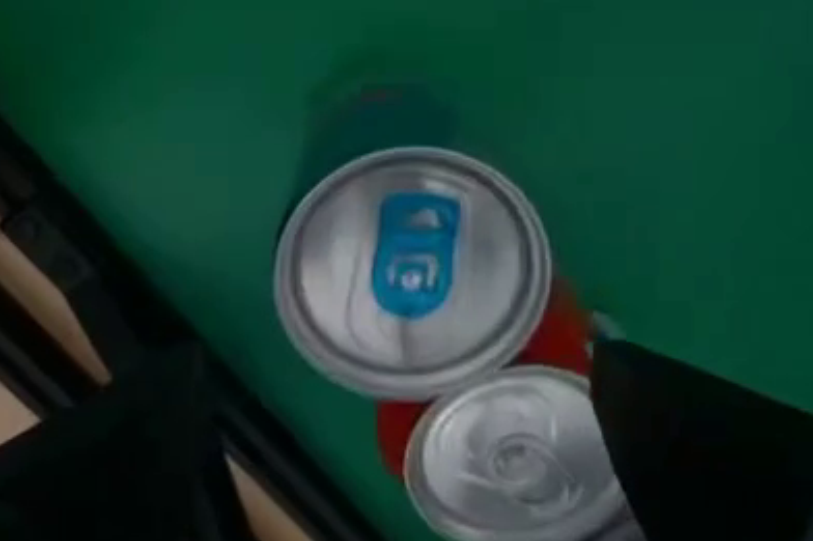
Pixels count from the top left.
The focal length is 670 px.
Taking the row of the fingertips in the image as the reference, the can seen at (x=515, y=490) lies below it.
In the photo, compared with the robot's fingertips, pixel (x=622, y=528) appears lower.
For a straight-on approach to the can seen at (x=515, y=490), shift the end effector 33 mm to the right and 50 mm down.
